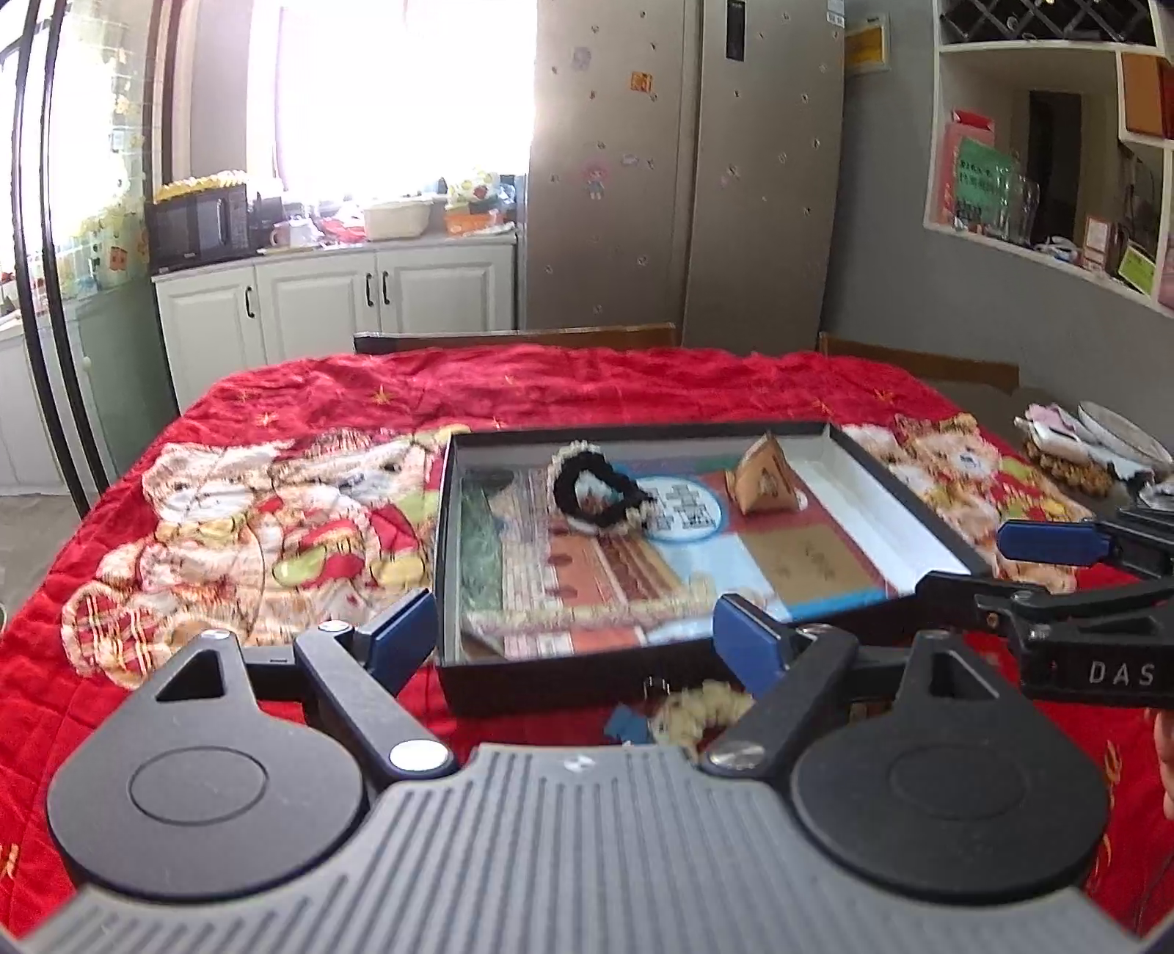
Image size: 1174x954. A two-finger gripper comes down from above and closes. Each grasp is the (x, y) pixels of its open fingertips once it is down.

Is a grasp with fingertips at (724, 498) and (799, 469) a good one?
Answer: Yes

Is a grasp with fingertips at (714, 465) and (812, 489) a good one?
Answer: Yes

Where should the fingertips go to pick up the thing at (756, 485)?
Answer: [[720, 492], [803, 473]]

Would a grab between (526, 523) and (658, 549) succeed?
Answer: No

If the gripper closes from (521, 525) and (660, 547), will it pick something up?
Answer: No

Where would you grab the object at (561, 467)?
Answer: [[539, 496], [663, 507]]

